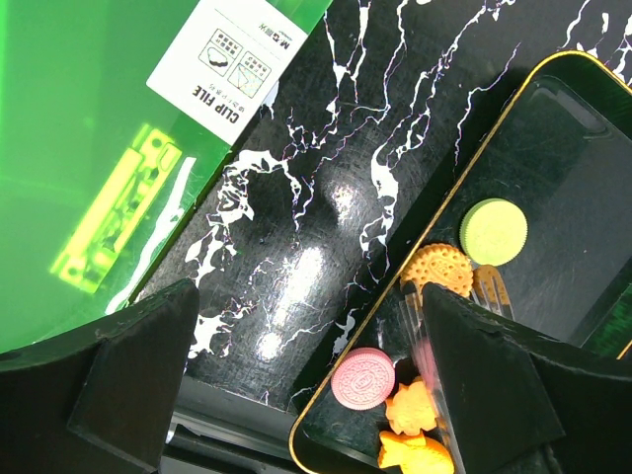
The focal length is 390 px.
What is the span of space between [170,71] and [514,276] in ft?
0.825

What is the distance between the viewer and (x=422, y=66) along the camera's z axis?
0.753 ft

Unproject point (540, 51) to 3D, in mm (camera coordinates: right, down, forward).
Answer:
(139, -117, 237)

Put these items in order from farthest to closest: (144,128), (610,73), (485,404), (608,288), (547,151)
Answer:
(608,288)
(547,151)
(610,73)
(144,128)
(485,404)

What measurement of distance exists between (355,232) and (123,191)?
0.136 meters

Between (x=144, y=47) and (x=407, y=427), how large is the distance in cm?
28.2

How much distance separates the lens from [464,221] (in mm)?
248

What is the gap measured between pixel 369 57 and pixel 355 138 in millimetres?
47

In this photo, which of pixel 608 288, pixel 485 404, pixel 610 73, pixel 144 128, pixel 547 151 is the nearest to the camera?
pixel 485 404

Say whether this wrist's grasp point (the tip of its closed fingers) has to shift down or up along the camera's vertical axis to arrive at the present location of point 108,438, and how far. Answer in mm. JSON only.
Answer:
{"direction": "down", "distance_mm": 25}

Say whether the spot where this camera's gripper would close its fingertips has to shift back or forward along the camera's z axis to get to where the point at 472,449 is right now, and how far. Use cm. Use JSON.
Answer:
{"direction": "back", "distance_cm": 4.5}

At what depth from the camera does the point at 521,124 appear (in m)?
0.245

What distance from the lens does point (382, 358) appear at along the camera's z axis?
0.261 metres

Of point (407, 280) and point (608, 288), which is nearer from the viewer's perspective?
point (407, 280)

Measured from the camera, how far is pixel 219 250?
240mm

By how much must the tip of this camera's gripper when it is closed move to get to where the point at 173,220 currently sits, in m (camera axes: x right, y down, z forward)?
(-0.077, -0.030, 0.060)

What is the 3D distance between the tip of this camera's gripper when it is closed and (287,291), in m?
0.105

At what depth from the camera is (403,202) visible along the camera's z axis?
0.248 m

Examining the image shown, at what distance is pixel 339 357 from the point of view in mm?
246

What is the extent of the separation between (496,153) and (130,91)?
0.218m

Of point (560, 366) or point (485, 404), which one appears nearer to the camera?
point (560, 366)

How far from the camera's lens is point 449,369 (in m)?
0.121

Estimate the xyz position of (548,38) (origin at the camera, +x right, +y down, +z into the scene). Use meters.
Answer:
(0.143, -0.125, 0.235)

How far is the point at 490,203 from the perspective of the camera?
0.242m

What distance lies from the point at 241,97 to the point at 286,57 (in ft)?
0.103

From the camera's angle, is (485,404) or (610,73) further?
(610,73)

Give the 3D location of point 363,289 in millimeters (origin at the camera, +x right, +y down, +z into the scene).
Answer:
(31, 33, 258)
